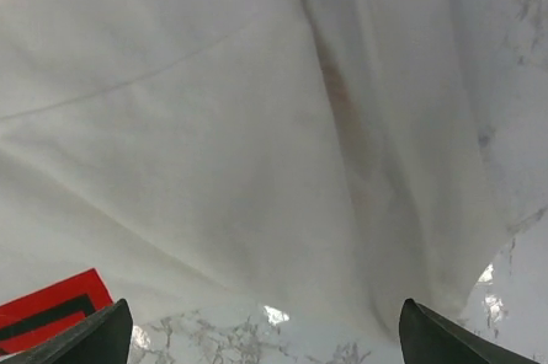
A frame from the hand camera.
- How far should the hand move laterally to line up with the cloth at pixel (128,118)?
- 53 mm to the left
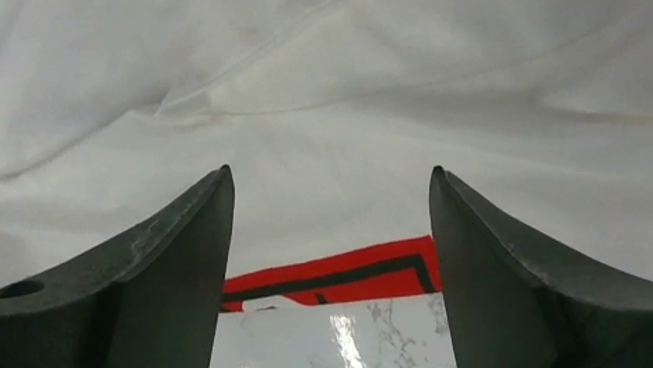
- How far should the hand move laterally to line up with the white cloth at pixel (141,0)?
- 102 mm to the left
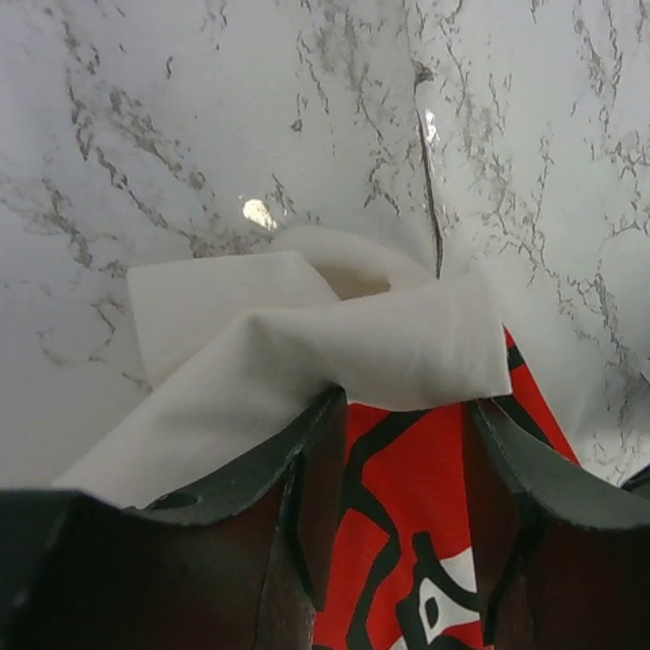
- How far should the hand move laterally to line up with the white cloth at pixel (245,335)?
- 39 mm to the left
